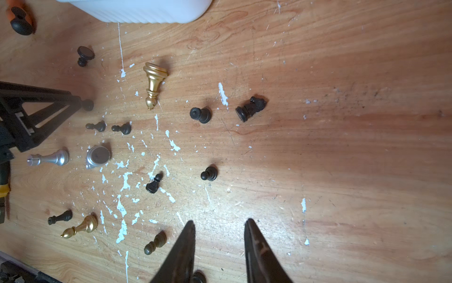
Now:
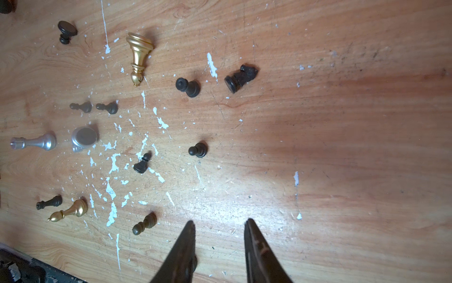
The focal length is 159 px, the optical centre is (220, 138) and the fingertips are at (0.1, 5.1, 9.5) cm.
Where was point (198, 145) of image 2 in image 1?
[209, 169]
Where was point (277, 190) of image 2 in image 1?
[285, 215]
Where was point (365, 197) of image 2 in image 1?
[370, 226]
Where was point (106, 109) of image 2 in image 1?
[120, 130]
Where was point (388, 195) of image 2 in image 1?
[392, 226]
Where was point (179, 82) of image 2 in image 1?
[193, 111]
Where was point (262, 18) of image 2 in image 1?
[270, 54]
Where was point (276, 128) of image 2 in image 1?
[284, 156]
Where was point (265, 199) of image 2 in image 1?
[274, 223]
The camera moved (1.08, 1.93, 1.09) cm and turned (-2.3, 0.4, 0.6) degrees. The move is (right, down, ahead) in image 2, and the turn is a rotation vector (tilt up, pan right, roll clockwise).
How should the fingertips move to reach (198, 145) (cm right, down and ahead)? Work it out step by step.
Same point in image 1: (209, 169)
Lens distortion: small, but non-square pixels can throw off triangulation
Depth by eye ≈ 18.0 cm
Right of the camera = (x - centre x) * depth / focal length = (198 - 220) * 18.0 / 159 = -2.5 cm
Down from the camera = (y - centre y) * depth / focal length = (145 - 138) * 18.0 / 159 = 0.8 cm
Offset = (right, down, depth) - fingertips = (-2.5, 0.8, 18.0) - (0.1, 5.1, 9.5) = (-2.6, -4.3, 8.5) cm
Would closing now pinch that exact spot? no
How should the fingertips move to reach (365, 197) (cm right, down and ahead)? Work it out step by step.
Same point in image 1: (370, 226)
Lens distortion: small, but non-square pixels can throw off triangulation
Depth by eye ≈ 13.2 cm
Right of the camera ≈ 12.0 cm
Down from the camera ≈ 4.6 cm
Offset = (right, down, depth) - fingertips = (12.0, 4.6, 13.2) - (0.1, 5.1, 9.5) = (11.9, -0.5, 3.7) cm
Would closing now pinch that exact spot? no
